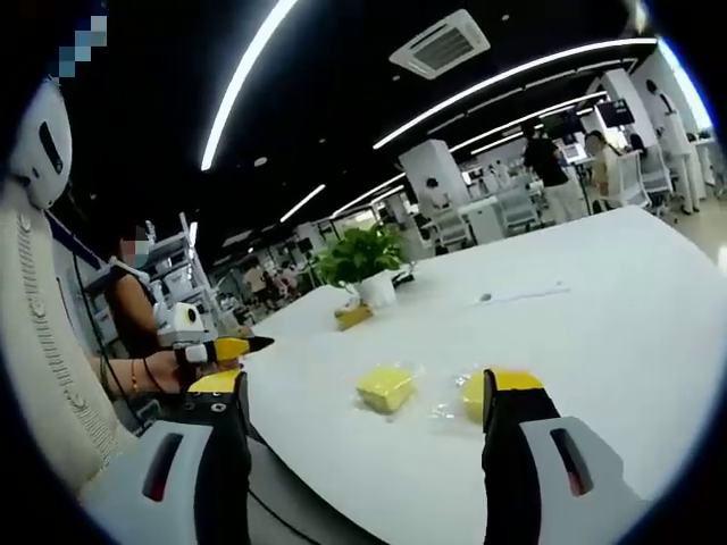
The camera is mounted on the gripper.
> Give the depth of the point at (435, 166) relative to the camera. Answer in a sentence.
Seen from the camera, the point at (435, 166) lies at a depth of 511.0 centimeters.
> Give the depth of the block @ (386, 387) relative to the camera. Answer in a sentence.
Seen from the camera, the block @ (386, 387) lies at a depth of 38.1 centimeters.
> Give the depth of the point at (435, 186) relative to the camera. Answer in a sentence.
Seen from the camera, the point at (435, 186) lies at a depth of 523.0 centimeters.
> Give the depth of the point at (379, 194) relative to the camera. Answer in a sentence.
Seen from the camera, the point at (379, 194) lies at a depth of 573.2 centimeters.
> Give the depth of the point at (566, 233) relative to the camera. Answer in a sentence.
Seen from the camera, the point at (566, 233) lies at a depth of 68.6 centimeters.
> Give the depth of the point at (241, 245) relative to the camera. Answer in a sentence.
Seen from the camera, the point at (241, 245) lies at a depth of 552.3 centimeters.
